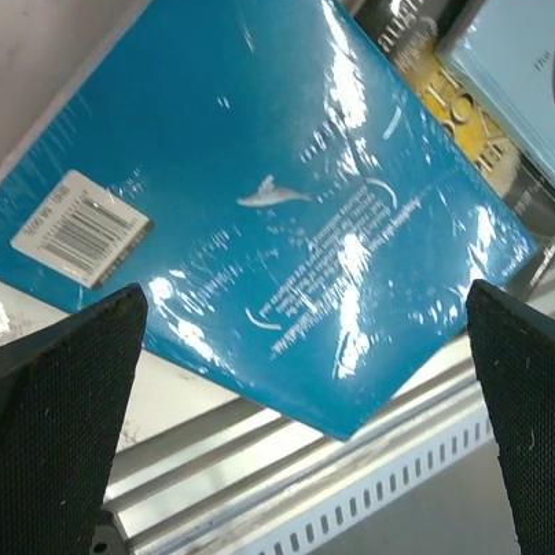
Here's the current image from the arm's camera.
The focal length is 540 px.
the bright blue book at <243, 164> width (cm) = 14.5
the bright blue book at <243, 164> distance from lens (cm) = 19.7
